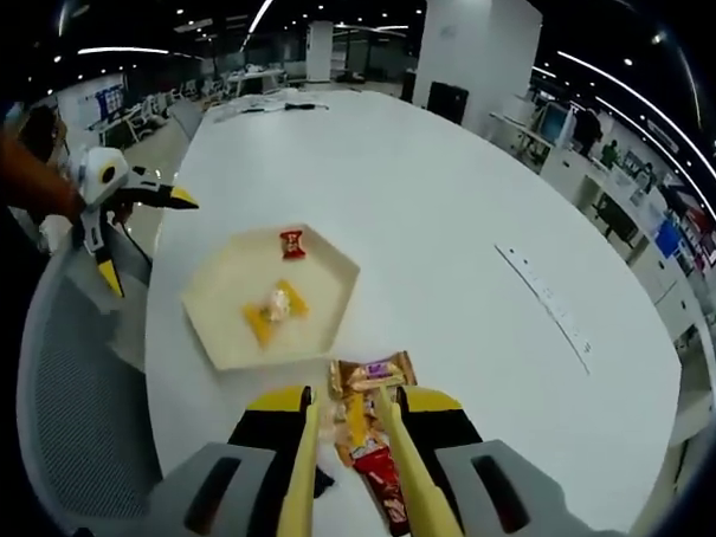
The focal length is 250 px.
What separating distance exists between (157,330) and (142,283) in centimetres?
12.3

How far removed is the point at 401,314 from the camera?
0.301m

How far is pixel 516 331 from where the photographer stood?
0.960 feet

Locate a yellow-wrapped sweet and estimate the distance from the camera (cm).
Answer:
(273, 315), 25.9 cm

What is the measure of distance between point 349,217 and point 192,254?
27.2 cm

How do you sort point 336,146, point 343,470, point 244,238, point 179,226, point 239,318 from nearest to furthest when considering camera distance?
point 343,470 → point 239,318 → point 244,238 → point 179,226 → point 336,146

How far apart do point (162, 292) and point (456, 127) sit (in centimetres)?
125.7

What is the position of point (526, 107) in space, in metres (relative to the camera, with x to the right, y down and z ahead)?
(1.605, -1.567, 1.609)

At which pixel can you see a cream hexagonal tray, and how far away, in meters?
(219,331), 0.255 meters

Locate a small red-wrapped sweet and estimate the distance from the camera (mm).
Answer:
(292, 240), 337 mm

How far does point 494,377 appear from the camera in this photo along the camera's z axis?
248 mm

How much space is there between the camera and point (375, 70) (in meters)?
4.618

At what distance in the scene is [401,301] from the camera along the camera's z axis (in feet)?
1.033

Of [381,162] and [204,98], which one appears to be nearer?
[381,162]

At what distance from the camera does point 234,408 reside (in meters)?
0.204

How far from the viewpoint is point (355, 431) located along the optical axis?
0.193 m

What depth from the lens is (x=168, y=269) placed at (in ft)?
1.029

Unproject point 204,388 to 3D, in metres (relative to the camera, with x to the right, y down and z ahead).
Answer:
(-0.168, 0.130, 0.212)

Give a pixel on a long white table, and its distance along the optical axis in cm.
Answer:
[456, 225], 43.8 cm

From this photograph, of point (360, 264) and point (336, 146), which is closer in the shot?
point (360, 264)

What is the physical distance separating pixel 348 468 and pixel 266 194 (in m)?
0.464
